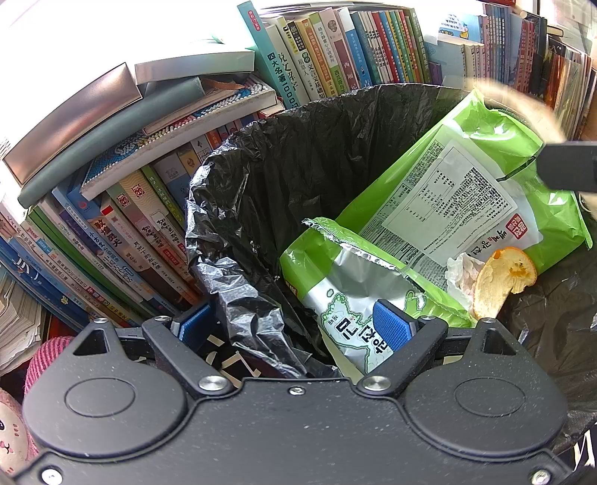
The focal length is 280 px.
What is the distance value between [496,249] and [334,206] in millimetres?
180

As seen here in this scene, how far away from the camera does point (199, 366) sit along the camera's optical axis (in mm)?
63

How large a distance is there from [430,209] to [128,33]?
52.6cm

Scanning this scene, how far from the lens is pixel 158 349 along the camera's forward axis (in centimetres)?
6.9

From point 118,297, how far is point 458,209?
410 mm

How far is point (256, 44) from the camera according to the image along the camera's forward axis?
0.20 metres

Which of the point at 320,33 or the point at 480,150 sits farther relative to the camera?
the point at 320,33

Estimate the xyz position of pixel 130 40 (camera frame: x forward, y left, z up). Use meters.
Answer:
(0.320, 0.277, 0.333)

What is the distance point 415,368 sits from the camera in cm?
6.0

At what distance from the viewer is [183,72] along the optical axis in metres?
0.19

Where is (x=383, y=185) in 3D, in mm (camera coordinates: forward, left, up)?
(253, -91, 45)

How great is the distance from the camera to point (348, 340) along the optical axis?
0.21m

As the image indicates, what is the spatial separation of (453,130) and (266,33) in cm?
19.0

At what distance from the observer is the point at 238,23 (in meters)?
0.20

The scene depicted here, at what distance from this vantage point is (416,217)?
0.25 meters

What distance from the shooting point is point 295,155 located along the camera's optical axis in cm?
24.6

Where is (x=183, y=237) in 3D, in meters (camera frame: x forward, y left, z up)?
(0.303, 0.125, -0.006)

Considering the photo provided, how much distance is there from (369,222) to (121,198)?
0.845ft

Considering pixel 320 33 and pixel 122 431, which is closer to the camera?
pixel 122 431

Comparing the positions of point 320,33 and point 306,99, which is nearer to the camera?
point 320,33

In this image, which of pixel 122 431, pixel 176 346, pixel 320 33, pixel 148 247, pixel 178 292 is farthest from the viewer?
pixel 178 292

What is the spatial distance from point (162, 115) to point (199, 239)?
0.12m

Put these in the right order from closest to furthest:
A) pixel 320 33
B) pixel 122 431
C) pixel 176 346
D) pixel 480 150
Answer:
1. pixel 122 431
2. pixel 176 346
3. pixel 480 150
4. pixel 320 33
